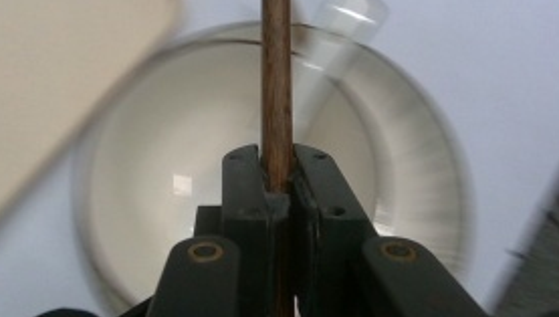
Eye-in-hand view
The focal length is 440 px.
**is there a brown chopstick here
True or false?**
true

